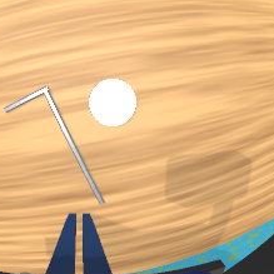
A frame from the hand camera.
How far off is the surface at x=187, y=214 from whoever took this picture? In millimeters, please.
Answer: 137 mm
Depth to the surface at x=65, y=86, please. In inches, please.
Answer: 4.1 in
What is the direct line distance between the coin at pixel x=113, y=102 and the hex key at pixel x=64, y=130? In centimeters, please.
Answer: 2.9 cm
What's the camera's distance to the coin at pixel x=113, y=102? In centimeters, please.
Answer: 10.9 cm
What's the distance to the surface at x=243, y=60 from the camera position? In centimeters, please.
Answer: 12.6 cm
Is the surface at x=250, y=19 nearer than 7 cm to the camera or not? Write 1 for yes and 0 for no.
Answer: 0
